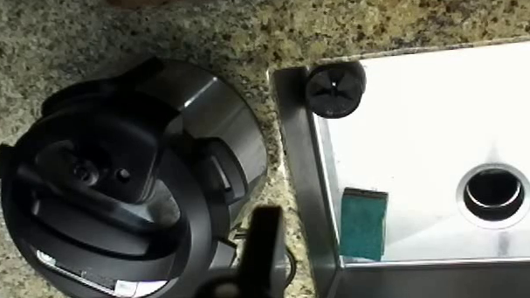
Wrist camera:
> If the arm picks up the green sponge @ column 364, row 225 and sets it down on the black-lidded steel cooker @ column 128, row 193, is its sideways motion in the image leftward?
yes
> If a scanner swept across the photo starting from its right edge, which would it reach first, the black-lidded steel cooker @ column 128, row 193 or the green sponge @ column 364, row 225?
the green sponge
